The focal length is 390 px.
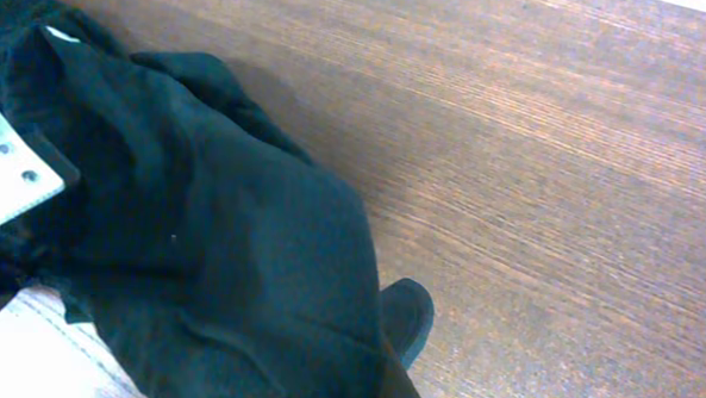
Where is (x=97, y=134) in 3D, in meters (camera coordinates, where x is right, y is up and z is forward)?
(-0.182, 0.046, 0.273)

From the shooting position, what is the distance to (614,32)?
0.287 m

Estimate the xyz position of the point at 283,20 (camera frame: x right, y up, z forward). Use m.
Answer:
(-0.058, 0.150, 0.326)

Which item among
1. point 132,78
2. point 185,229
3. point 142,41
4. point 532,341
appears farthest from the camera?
point 142,41

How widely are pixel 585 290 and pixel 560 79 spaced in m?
0.151

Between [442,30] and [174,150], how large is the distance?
8.72 inches

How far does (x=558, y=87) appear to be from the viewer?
0.913 feet

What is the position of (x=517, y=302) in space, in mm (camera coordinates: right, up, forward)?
(101, -63, 236)

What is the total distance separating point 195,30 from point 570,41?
0.305 meters

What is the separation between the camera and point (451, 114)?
0.281 meters

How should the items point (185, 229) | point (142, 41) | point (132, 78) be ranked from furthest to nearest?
1. point (142, 41)
2. point (132, 78)
3. point (185, 229)

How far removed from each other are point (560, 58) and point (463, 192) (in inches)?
5.09

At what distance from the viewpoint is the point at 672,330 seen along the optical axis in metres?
0.222

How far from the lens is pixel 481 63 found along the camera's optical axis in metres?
0.292

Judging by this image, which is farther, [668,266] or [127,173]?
[127,173]

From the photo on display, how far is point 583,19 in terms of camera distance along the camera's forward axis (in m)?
0.294

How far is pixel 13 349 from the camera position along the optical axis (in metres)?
0.262

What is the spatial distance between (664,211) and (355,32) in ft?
0.831

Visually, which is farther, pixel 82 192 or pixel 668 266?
pixel 82 192

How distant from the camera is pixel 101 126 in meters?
0.275

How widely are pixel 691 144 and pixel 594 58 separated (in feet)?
0.284

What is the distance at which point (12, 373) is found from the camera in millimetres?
257

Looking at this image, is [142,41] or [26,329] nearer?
[26,329]
